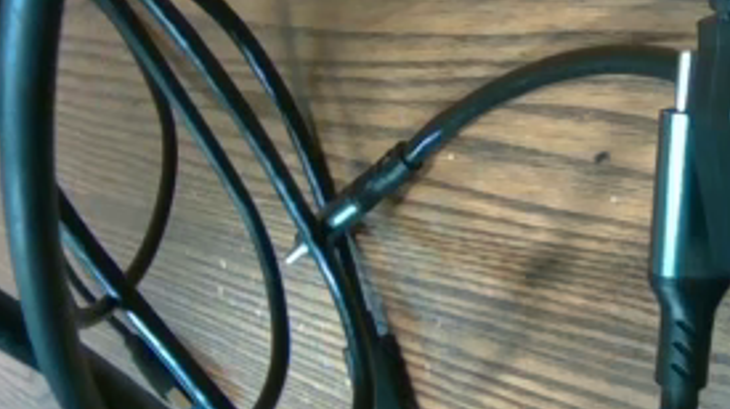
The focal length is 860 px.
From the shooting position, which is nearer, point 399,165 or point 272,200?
point 399,165

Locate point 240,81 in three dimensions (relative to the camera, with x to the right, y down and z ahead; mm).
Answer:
(-31, -32, 235)

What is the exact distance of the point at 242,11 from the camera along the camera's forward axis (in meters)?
0.226

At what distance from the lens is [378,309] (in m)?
0.216

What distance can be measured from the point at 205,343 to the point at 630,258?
0.591 feet

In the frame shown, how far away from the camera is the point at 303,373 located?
0.252 metres

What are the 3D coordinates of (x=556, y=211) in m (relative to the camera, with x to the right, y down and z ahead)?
(0.037, 0.001, 0.161)

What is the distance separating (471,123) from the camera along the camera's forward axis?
173mm

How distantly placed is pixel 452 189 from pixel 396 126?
0.79 inches

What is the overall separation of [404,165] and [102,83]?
0.150m

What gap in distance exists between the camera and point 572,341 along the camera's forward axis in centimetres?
16.7

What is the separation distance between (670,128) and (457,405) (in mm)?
121

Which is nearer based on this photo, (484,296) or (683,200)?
(683,200)

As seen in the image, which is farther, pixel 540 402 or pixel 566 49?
pixel 540 402

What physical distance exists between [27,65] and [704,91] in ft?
0.209

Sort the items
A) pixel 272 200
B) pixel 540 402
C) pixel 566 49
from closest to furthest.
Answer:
pixel 566 49
pixel 540 402
pixel 272 200

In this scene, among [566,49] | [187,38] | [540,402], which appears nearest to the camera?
[566,49]

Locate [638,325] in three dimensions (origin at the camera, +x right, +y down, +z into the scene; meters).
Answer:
(0.051, 0.022, 0.153)

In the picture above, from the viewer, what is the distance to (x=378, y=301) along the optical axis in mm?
215

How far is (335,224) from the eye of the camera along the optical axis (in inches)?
8.24

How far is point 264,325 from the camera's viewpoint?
0.262 metres

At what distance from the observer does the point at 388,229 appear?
0.203 m
